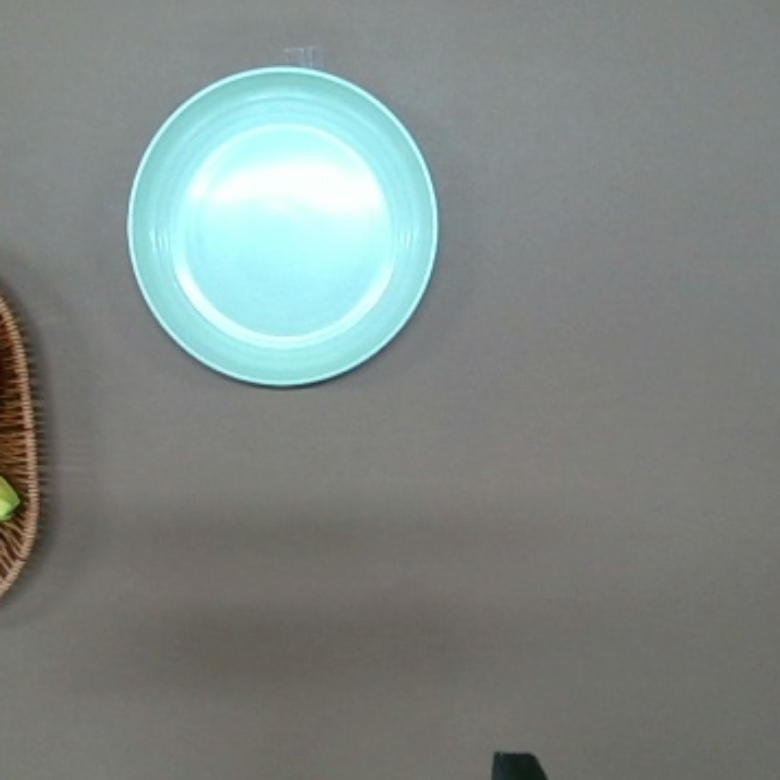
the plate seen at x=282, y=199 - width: 19.5 centimetres
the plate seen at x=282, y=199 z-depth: 55.2 centimetres
